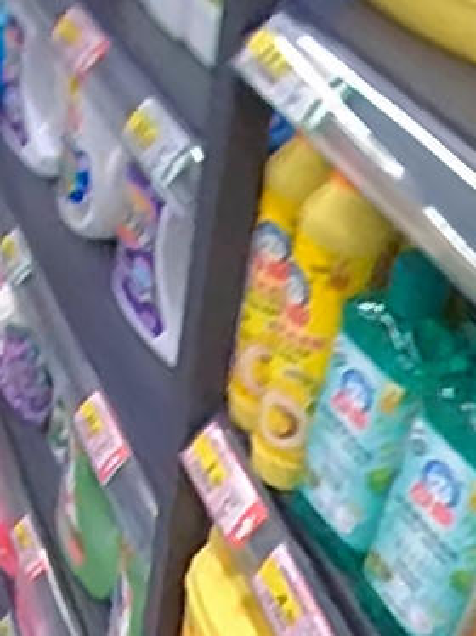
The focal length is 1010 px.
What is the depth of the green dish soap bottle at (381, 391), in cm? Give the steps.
Endpoints: (426, 257), (315, 537)
Physical span: about 16.9 cm
Span in pixels = sqrt((426 - 315)^2 + (537 - 257)^2) = 301 px
Depth = focal length * physical span / span in pixels = 1010 * 16.9 / 301 = 56.7 cm
